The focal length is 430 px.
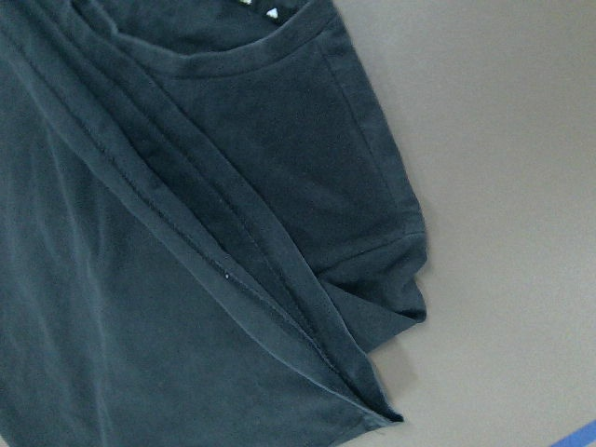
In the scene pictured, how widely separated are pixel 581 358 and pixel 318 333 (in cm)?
14.8

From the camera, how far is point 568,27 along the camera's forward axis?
0.711 ft

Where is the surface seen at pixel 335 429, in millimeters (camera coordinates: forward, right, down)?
(274, 23, 132)

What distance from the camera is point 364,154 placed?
247 mm

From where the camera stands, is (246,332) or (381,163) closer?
(381,163)

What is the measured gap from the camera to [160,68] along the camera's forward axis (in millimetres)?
269

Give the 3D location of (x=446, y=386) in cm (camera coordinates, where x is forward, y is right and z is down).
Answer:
(25.7, 8.8, 9.9)

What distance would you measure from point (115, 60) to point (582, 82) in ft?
0.89

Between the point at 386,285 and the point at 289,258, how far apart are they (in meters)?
0.06

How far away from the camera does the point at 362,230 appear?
25.4 centimetres

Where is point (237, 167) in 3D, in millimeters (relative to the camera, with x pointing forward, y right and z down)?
(268, -38, -34)

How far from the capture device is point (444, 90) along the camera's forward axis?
234 mm

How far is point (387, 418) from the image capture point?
0.26m

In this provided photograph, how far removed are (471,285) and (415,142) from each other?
0.287ft

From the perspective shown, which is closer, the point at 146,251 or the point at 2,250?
the point at 146,251

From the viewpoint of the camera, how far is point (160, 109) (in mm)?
274

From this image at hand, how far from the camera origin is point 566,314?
0.24m

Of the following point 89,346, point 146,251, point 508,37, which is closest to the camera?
point 508,37

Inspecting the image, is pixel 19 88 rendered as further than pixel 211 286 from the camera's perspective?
Yes

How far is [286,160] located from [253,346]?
0.393ft

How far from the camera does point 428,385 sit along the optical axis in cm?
26.0

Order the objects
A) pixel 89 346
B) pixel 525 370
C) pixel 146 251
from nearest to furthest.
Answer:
pixel 525 370 → pixel 146 251 → pixel 89 346

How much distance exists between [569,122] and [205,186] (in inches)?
8.20
